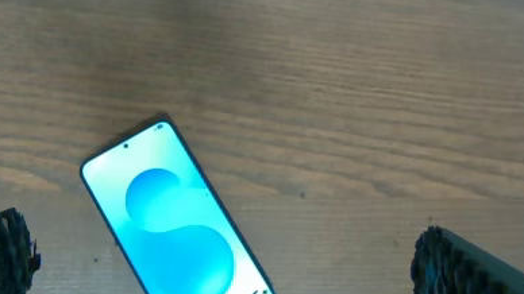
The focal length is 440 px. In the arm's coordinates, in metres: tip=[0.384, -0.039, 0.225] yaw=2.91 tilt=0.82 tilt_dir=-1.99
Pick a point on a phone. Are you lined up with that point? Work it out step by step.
Phone: at (197, 270)
Where the gripper would land, going straight down: (156, 252)
Gap right in the image ≈ 0.029 m
Gap up in the image ≈ -0.012 m
Image right, in the arm's axes = (cos(yaw), sin(yaw)) = (cos(2.91), sin(2.91)) = (-0.973, 0.230)
Image up, in the arm's axes = (-sin(yaw), cos(yaw)) = (-0.230, -0.973)
Move = gap right × image right + gap up × image up = 0.029 × (-0.973, 0.230) + (-0.012) × (-0.230, -0.973) = (-0.025, 0.018) m
New position = tip + move = (0.384, -0.039) + (-0.025, 0.018) = (0.359, -0.021) m
Distance to move = √((-0.025)² + 0.018²) = 0.031 m
Lined up (within 0.02 m)? 0.031 ≥ 0.02, so no
